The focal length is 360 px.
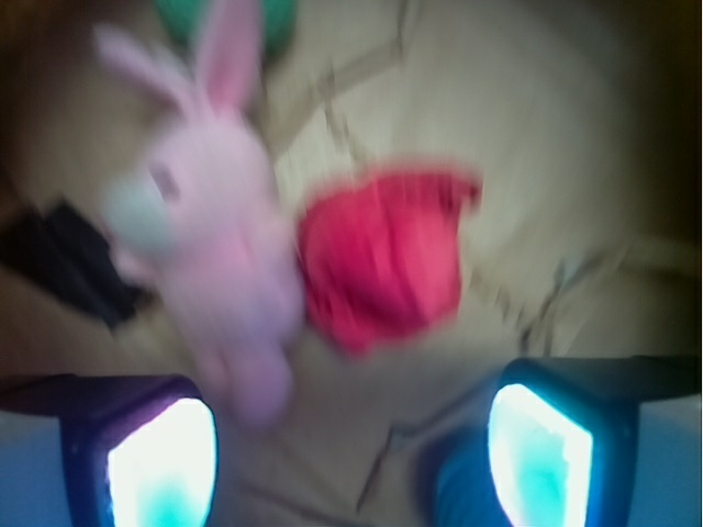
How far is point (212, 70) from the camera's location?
0.271ft

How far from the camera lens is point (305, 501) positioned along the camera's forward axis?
0.396 feet

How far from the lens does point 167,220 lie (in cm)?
7.9

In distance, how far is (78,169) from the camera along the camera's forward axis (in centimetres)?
12.0

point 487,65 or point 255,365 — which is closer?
point 255,365

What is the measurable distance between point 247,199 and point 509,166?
8.8 centimetres

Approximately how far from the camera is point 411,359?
0.395ft

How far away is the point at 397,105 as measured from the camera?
122mm

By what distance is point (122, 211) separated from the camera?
3.14 inches

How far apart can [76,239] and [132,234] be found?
57 millimetres

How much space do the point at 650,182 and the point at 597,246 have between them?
0.029m

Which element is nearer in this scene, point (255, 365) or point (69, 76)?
point (255, 365)

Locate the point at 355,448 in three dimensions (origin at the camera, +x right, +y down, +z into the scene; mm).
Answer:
(7, 61, 121)

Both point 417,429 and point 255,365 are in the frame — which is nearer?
point 255,365

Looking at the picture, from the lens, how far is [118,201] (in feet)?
0.262

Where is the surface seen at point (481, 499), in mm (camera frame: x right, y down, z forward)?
(42, 65, 98)

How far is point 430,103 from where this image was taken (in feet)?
0.398

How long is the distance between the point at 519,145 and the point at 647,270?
0.061m

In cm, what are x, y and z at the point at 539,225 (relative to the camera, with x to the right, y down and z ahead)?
(6.8, -1.4, 11.8)

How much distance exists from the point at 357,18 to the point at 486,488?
6.17 inches
